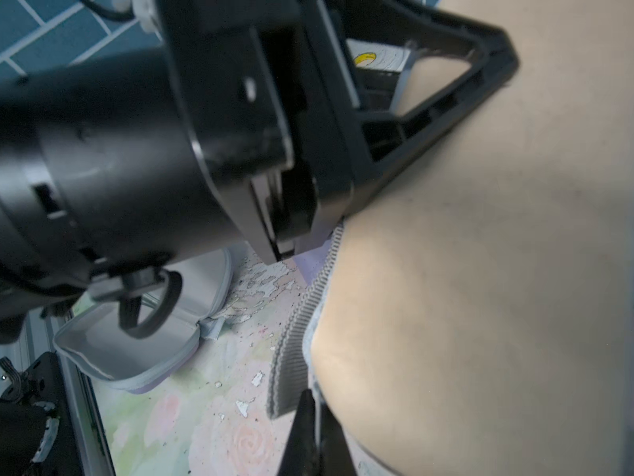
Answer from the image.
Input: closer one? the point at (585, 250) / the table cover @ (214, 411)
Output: point at (585, 250)
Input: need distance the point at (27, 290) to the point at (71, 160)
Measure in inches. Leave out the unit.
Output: 1.6
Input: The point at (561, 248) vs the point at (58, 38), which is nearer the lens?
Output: point at (561, 248)
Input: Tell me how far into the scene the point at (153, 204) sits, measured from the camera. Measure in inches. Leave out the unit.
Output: 2.9
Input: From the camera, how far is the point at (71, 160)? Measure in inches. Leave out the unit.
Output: 2.5
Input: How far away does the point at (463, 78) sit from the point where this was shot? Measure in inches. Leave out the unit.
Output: 3.5
